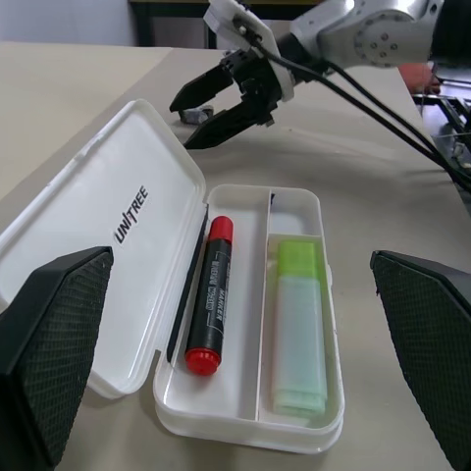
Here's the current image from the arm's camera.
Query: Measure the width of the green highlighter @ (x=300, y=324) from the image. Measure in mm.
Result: Maybe 25mm.
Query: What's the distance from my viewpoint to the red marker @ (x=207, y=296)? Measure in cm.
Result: 20.9cm, roughly.
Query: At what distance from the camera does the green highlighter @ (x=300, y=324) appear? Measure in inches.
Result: Maybe 7.8in.
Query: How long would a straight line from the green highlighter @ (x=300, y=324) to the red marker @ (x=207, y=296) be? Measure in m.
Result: Just about 0.051m.
